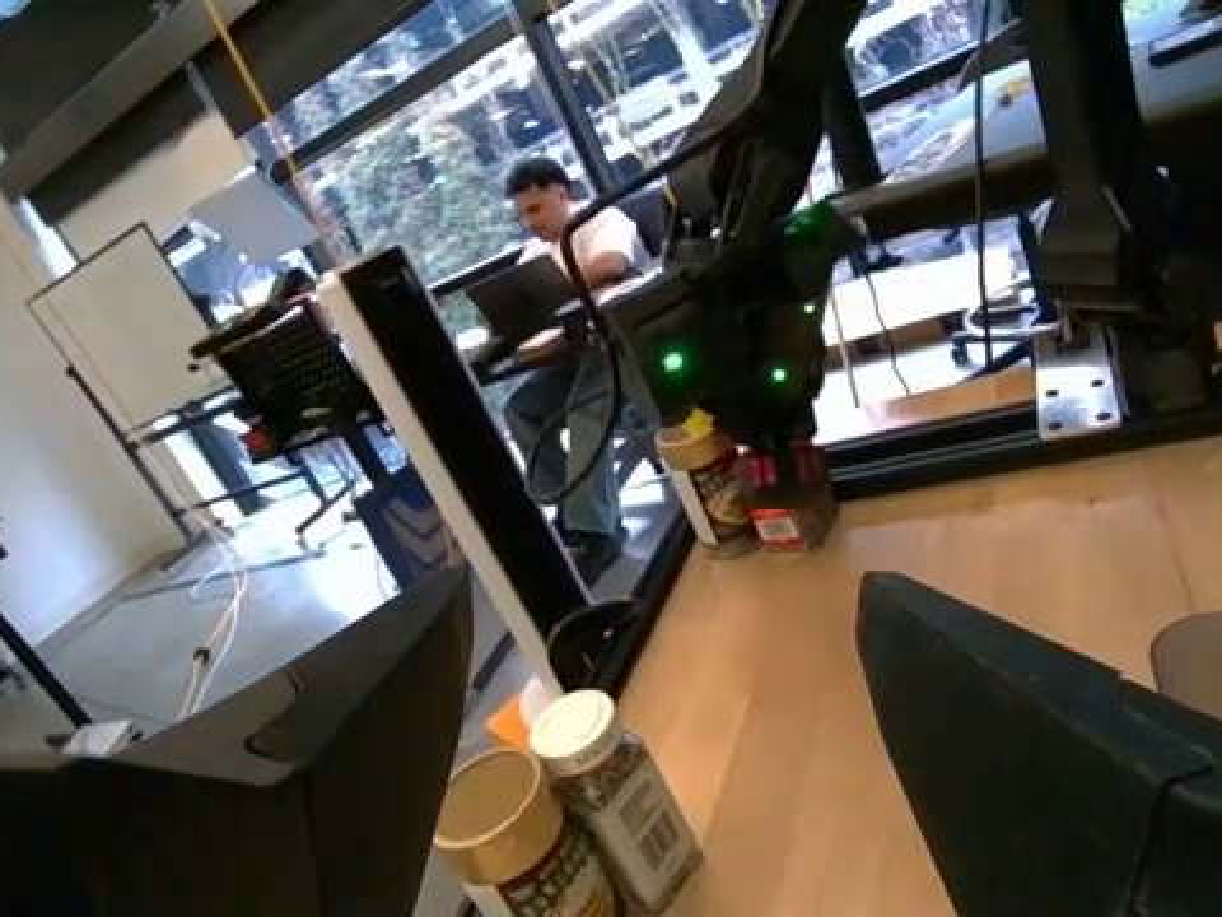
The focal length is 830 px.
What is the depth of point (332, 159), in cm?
343.7
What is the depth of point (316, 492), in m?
4.435
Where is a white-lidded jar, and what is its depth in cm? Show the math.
Pixel: (591, 752)
Edges: (584, 821), (657, 774)
Apparent size = sqrt((657 - 584)^2 + (821 - 774)^2) = 87 px
True size: about 4.2 cm
Depth = focal length * true size / apparent size = 830 * 4.2 / 87 = 40.1 cm
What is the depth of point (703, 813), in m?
0.453
